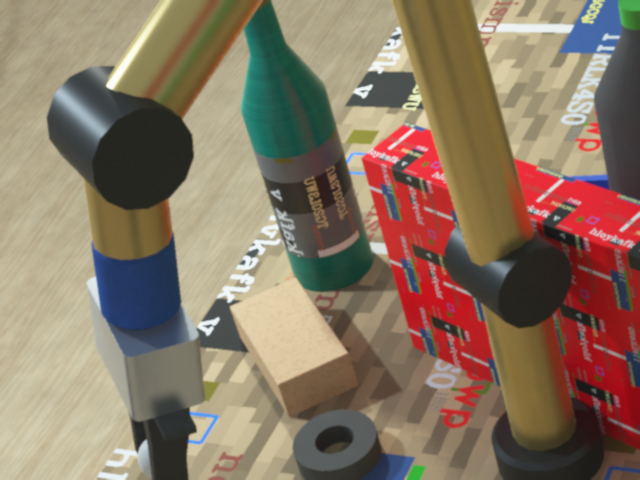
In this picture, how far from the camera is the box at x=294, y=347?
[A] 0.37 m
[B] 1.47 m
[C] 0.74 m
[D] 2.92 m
B
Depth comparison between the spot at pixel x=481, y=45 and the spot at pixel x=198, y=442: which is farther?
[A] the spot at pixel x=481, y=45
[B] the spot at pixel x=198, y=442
B
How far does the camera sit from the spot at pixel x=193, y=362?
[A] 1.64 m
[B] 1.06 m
B
